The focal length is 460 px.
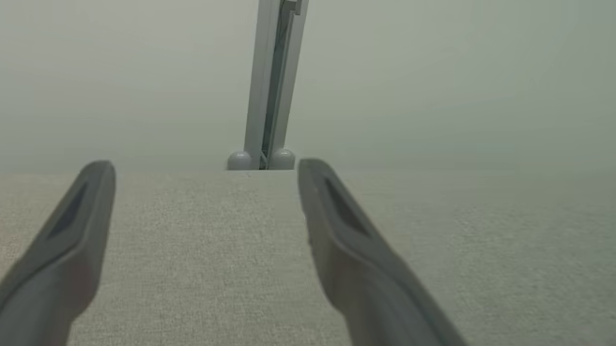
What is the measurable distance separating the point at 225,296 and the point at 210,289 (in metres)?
0.012

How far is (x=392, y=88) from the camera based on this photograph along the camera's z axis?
77.6 cm

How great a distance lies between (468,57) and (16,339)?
0.801m

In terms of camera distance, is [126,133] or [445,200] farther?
[126,133]

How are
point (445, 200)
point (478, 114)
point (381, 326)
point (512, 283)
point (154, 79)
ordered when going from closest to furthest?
point (381, 326) → point (512, 283) → point (445, 200) → point (154, 79) → point (478, 114)

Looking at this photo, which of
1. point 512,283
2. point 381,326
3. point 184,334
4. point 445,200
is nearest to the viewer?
point 381,326

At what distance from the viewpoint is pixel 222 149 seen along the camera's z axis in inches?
29.50

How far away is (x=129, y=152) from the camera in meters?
0.708

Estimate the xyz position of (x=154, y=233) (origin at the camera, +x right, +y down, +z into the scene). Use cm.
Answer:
(-12.1, 4.8, 35.2)

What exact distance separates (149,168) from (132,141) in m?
0.057

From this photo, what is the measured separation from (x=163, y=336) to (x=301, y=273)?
10.8 cm

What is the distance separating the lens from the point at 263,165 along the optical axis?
2.619 feet

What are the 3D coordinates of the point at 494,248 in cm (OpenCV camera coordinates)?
(14.5, 5.9, 40.8)

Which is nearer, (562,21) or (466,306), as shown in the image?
(466,306)

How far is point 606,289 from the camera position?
1.258 feet

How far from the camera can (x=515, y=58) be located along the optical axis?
0.797m

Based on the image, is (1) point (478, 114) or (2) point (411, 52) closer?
(2) point (411, 52)

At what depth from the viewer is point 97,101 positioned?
2.131 feet

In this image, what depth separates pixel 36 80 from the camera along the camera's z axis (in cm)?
60.8

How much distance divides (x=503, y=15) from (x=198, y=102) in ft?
1.585

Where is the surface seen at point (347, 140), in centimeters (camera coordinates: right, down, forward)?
(6.4, -5.7, 81.2)

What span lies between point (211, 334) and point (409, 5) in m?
0.590

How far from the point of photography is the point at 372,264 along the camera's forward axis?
0.257 ft
